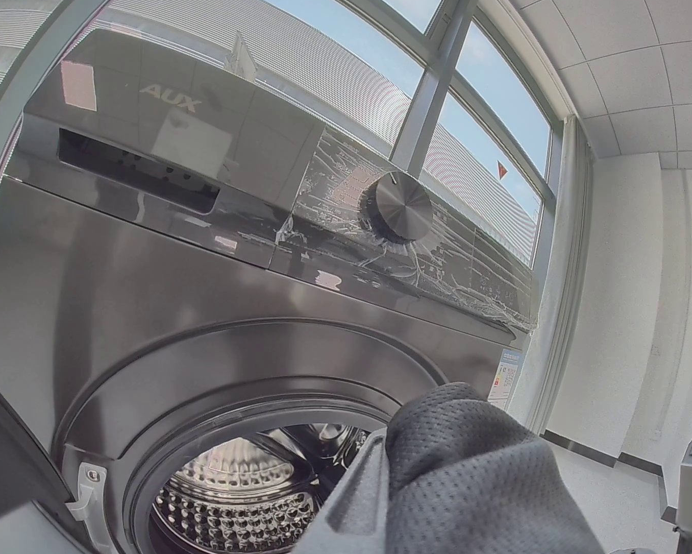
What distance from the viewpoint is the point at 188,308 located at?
16.0 centimetres

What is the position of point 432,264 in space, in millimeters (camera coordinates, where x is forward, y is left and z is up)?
(228, -77, 12)

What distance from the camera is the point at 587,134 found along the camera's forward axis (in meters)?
1.660

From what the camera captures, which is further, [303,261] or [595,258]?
[595,258]

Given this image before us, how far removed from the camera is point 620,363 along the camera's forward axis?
1.308 metres

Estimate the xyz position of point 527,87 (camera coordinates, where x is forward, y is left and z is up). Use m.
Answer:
(1.479, -1.322, 1.517)

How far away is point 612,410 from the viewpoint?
1.245 metres

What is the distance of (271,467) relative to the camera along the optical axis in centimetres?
47.7

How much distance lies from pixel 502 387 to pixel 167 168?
43.0 centimetres

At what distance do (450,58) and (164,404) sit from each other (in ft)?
5.392

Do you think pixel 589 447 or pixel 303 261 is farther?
pixel 589 447

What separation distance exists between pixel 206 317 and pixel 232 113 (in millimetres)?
134

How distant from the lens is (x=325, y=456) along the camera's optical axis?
53.9 cm

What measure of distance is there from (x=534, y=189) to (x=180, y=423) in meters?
2.344

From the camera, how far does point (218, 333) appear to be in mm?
172

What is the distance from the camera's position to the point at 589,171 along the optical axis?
1755 millimetres

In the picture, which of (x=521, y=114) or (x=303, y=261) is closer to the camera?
(x=303, y=261)

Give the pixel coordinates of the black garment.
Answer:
(487, 504)
